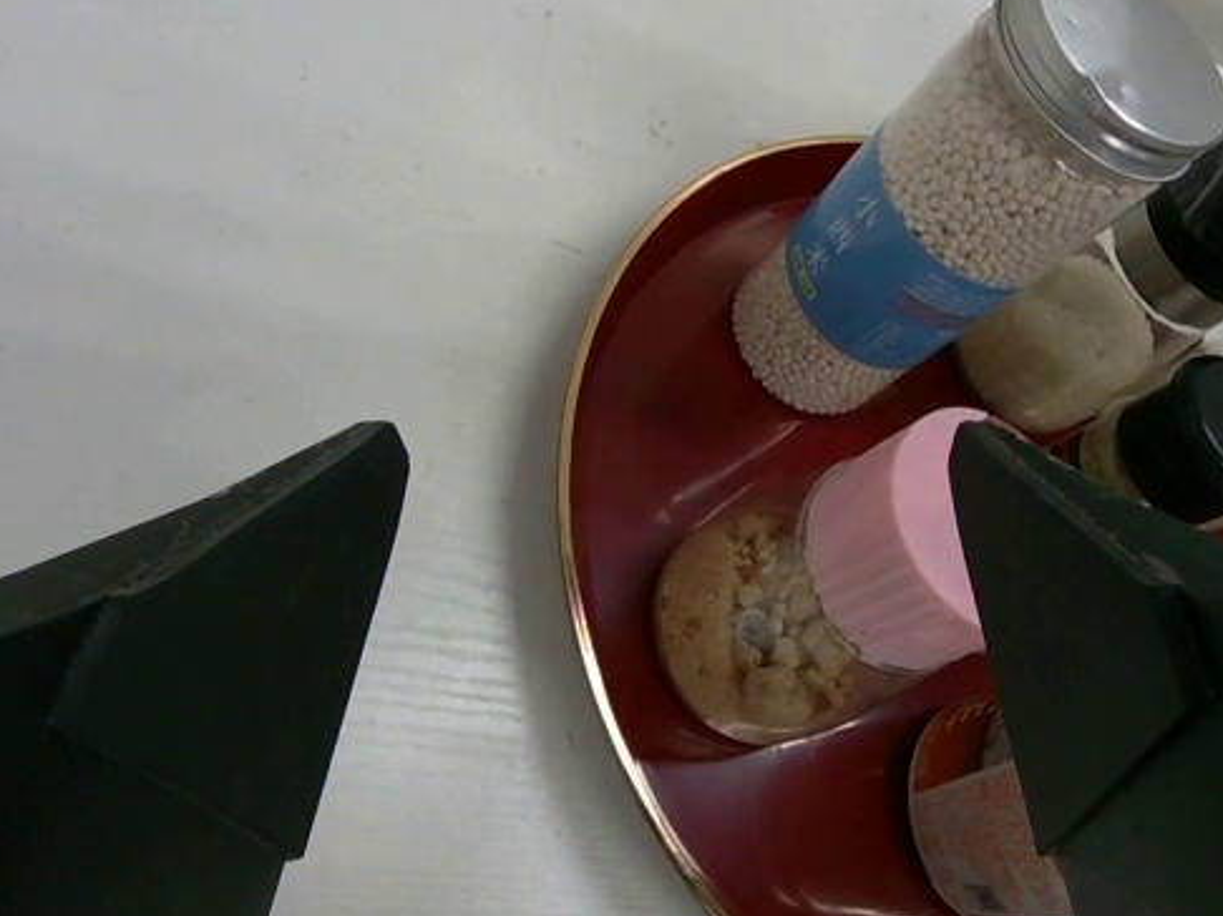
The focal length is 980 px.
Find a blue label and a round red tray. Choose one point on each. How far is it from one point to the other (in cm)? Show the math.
Blue label: pixel (876, 295), depth ~ 26.6 cm
Round red tray: pixel (786, 836), depth ~ 25.7 cm
Gap across the image ~ 14.5 cm
Depth gap = 26.6 - 25.7 = 0.9 cm
Distance = sqrt(gap across the image**2 + depth gap**2) = sqrt(14.5**2 + 0.9**2) = 14.5 cm
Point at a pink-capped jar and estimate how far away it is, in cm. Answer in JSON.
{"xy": [814, 600], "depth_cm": 20.8}
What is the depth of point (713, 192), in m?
0.327
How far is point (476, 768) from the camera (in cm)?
23.6
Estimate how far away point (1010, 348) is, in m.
0.340
